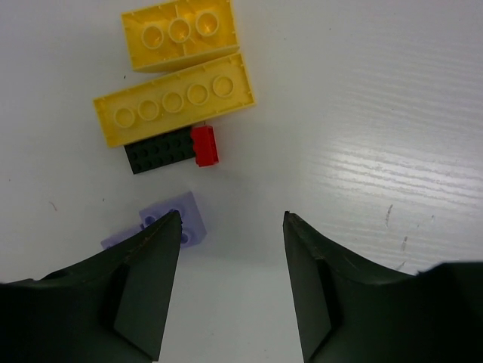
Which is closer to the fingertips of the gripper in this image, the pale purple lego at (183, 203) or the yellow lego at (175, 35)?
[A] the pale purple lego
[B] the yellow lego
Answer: A
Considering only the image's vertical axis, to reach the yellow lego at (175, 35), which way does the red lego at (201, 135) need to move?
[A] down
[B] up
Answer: B
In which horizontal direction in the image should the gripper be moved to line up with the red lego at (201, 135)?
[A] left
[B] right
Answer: A
